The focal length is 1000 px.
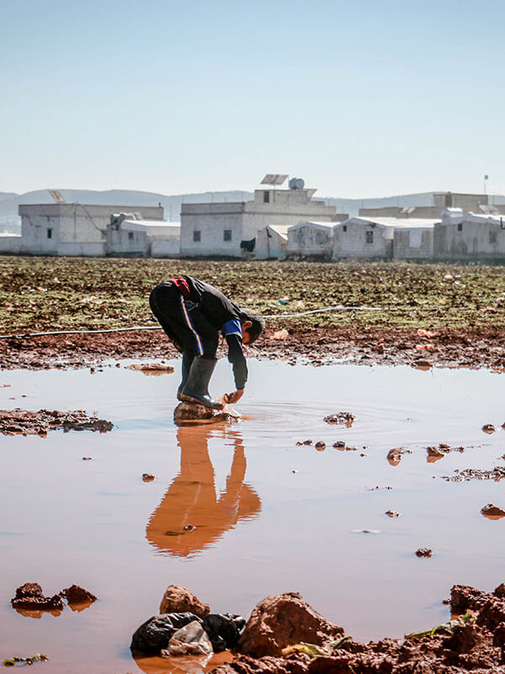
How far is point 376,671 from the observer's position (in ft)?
10.6

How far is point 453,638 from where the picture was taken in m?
3.41

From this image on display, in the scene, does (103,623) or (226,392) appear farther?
(226,392)

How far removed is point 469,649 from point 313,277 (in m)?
31.5

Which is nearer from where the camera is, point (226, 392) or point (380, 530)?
point (380, 530)

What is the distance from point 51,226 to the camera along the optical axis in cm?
7925

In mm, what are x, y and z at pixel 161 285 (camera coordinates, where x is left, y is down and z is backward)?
(756, -428, -8289)

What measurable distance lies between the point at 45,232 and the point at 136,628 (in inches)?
3076

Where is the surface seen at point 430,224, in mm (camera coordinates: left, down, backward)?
(-11109, -7012, -62500)

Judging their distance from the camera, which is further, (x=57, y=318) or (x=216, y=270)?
(x=216, y=270)

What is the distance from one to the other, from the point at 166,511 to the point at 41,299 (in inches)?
613

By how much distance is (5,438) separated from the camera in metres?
7.40

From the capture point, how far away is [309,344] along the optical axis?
1395 centimetres

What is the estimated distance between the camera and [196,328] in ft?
27.1

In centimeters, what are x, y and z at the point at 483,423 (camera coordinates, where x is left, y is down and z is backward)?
(-192, 72, -834)

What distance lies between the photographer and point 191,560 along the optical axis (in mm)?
4621

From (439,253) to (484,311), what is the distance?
4167 cm

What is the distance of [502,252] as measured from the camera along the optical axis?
56562mm

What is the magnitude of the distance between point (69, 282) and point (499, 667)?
25.3 meters

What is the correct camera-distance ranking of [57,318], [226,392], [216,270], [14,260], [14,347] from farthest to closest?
[14,260] > [216,270] > [57,318] > [14,347] > [226,392]

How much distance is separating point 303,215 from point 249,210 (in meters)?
5.91

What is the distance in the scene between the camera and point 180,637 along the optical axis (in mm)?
3619

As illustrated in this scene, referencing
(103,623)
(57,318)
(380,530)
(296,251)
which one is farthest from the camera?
(296,251)
